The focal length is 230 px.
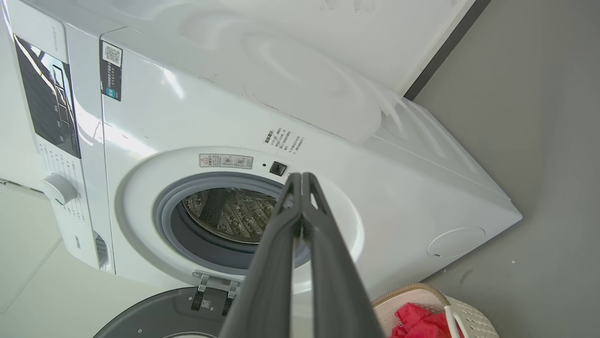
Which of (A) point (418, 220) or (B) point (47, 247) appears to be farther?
(B) point (47, 247)

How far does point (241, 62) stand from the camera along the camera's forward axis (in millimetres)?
357

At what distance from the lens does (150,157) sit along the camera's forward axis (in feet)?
1.126

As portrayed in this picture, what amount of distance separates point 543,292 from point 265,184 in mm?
520

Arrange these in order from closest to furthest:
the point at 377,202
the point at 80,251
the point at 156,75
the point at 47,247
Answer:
the point at 156,75 < the point at 377,202 < the point at 80,251 < the point at 47,247

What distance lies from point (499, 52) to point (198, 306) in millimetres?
1035

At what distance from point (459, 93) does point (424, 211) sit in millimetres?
509

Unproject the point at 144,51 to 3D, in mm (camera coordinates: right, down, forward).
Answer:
(-172, -126, 256)

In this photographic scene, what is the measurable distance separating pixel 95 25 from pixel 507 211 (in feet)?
2.233

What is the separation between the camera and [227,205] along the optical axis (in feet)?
2.511

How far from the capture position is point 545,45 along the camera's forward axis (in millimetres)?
503

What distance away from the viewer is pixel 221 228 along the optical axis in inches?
26.53

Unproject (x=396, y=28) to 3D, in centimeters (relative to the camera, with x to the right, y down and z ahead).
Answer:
(33.0, -45.5, 76.7)

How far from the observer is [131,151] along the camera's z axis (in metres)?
0.335

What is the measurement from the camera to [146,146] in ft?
1.076

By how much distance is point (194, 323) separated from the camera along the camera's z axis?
0.534 meters

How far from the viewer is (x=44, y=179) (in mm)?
373

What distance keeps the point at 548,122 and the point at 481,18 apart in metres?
0.466

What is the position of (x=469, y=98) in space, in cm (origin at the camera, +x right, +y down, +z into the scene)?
(50.2, -19.2, 66.7)

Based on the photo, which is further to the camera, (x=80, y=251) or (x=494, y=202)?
(x=80, y=251)

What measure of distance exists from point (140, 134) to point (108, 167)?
3.97 inches

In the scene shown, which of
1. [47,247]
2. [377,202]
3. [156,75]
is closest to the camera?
[156,75]

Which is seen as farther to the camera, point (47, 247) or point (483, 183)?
point (47, 247)
